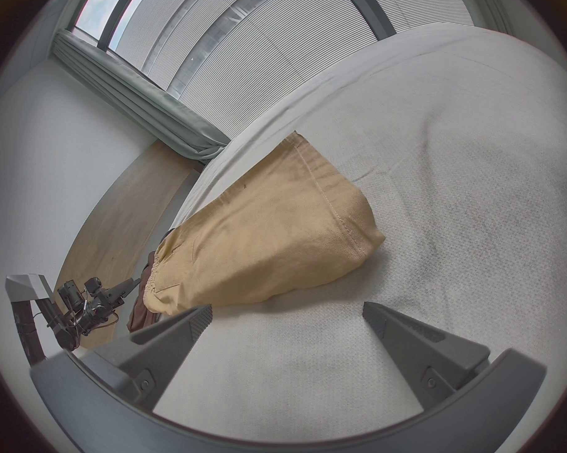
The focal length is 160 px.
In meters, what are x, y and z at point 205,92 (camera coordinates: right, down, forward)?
(-0.551, -0.938, 0.858)

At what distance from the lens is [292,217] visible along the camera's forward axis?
0.131m

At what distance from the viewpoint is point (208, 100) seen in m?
0.909

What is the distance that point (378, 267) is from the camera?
0.088 metres

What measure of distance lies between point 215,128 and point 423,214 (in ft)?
4.507

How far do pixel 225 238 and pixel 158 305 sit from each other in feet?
0.749

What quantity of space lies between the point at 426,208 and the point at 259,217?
0.478 ft

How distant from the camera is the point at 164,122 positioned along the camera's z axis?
0.885 metres

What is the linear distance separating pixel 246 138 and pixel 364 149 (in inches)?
27.55

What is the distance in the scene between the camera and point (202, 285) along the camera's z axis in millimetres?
154

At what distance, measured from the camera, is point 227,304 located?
151 millimetres

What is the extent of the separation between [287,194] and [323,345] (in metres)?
0.137

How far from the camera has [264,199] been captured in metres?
0.199

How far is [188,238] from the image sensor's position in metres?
0.319

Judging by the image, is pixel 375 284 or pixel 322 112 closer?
pixel 375 284

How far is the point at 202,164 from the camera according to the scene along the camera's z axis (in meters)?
1.237

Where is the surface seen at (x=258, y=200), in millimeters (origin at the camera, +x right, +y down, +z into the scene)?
(-32, -33, 208)

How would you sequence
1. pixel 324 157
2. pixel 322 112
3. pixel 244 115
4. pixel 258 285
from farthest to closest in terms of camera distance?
pixel 244 115, pixel 322 112, pixel 324 157, pixel 258 285

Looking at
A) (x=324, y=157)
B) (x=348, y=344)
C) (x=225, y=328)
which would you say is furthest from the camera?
(x=324, y=157)

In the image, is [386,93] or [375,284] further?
[386,93]

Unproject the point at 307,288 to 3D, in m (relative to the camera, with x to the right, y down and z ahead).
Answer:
(0.018, 0.046, 0.113)

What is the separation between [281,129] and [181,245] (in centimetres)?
37.1

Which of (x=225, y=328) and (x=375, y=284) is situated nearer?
(x=375, y=284)
